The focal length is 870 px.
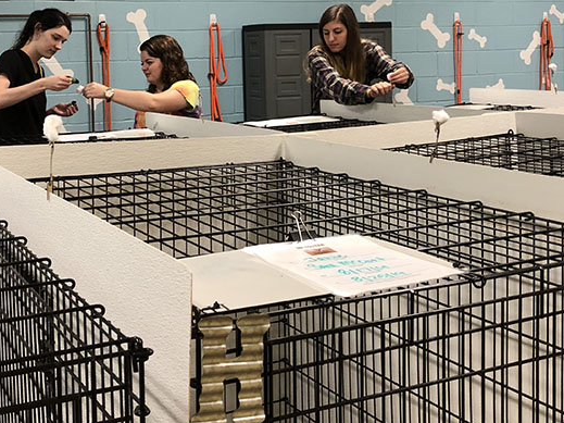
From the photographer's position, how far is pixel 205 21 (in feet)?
19.1

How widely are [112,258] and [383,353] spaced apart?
0.42 metres

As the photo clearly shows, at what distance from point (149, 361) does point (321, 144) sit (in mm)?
1396

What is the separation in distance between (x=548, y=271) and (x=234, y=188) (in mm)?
1136

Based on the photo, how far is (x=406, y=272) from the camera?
1.38 meters

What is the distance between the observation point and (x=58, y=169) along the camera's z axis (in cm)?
243

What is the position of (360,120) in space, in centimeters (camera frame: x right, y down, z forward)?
(34, -39, 373)

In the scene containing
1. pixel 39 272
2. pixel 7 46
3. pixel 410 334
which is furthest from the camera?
pixel 7 46

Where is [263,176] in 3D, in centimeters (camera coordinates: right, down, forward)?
(-5, -10, 253)

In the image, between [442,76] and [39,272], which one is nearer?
[39,272]

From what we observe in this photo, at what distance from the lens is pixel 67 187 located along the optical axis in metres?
2.32

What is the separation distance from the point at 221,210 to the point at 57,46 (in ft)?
5.76

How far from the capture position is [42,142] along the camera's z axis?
2.83 m

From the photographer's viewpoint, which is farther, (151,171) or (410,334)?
(151,171)

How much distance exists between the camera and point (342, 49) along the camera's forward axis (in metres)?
3.94

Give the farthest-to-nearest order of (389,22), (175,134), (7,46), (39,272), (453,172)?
(389,22) > (7,46) > (175,134) > (453,172) > (39,272)

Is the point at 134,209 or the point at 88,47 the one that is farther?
the point at 88,47

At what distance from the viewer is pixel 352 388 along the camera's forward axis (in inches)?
85.5

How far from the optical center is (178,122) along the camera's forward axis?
131 inches

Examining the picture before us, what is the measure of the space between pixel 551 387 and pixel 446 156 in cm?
116

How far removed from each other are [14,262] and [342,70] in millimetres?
2584

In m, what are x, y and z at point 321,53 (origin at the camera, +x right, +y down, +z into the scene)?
(0.17, -0.70, 3.85)

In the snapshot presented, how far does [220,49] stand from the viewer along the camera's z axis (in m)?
5.89
